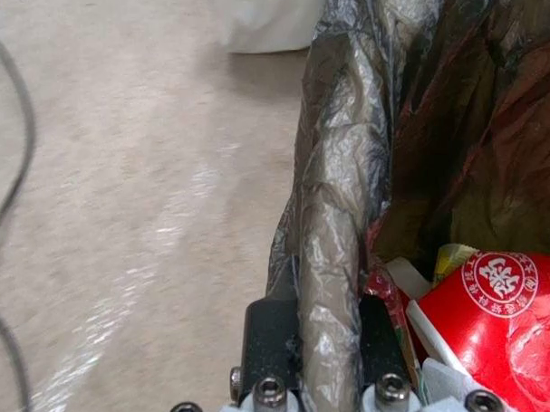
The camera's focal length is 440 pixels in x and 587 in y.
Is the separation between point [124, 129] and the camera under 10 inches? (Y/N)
N.
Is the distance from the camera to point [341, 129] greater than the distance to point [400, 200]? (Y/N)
N.
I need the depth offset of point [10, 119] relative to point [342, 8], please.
Estimated 23.0 inches.
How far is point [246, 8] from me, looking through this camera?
Depth: 27.9 inches.
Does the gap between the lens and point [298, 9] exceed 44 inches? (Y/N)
N.
